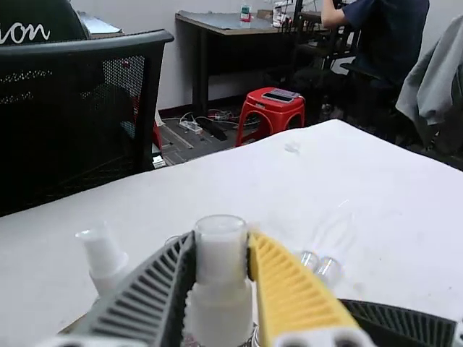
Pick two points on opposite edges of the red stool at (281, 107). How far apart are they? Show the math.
True size ≈ 37.7 cm
Edges: (239, 120), (304, 101)
Size in the image = sqrt((304 - 239)^2 + (120 - 101)^2) = 68 px
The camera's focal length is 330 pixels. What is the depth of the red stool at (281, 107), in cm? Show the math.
Distance = focal length * true size / size in the image = 330 * 37.7 / 68 = 183.0 cm
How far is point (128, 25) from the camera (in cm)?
207.4
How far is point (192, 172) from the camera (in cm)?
53.2
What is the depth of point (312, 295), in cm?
8.8
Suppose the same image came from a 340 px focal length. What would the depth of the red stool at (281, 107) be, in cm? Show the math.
Distance = focal length * true size / size in the image = 340 * 37.7 / 68 = 188.5 cm
